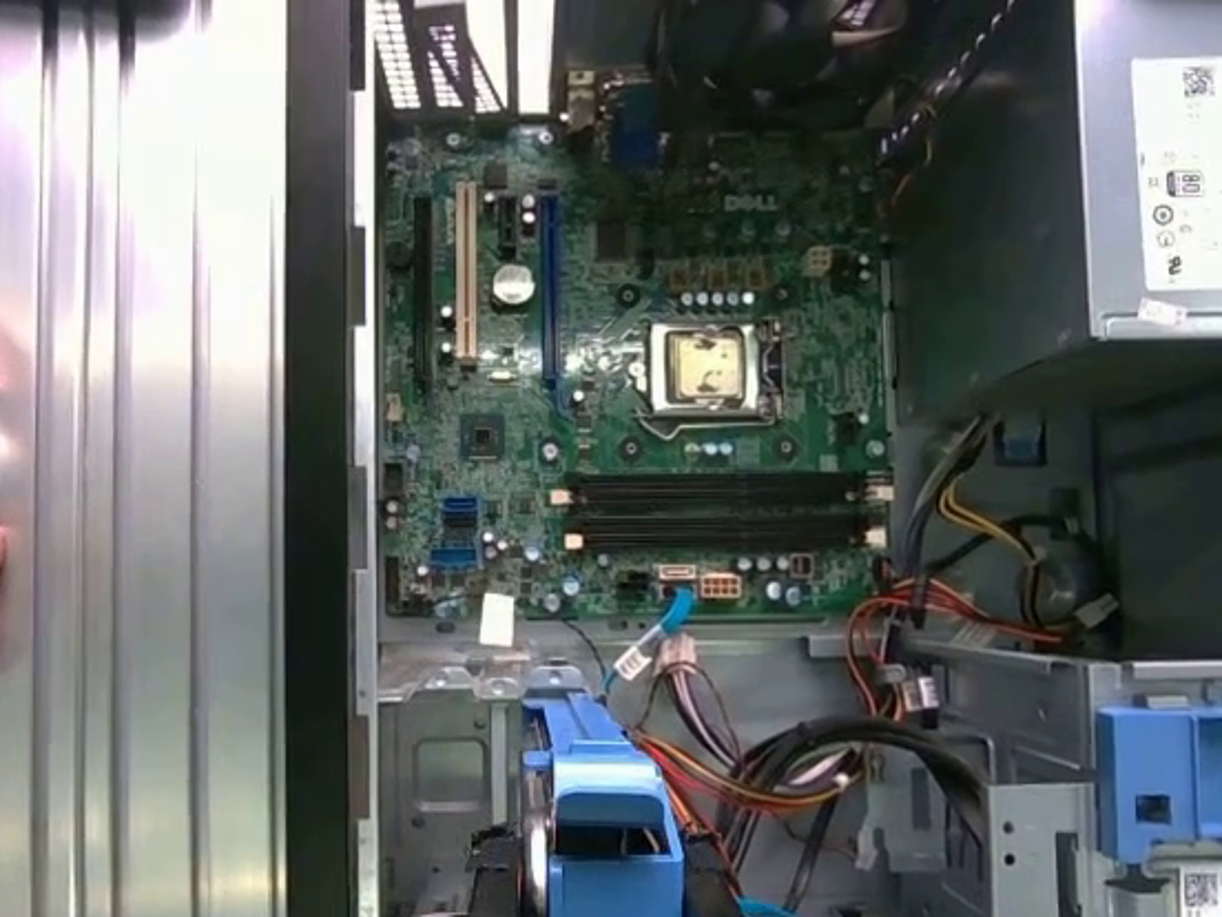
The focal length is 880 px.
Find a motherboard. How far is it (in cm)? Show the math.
Position in the image: (638, 388)
Edge pixels: (635, 136), (635, 614)
Size in the image = 614 − 136 = 478 px
Actual size ≈ 23.5 cm
Distance from the camera = focal length × actual size ÷ size in the image = 880 × 23.5 ÷ 478 = 43.3 cm
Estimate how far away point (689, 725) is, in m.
0.407
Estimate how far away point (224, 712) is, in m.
0.440
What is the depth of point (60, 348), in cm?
44.9
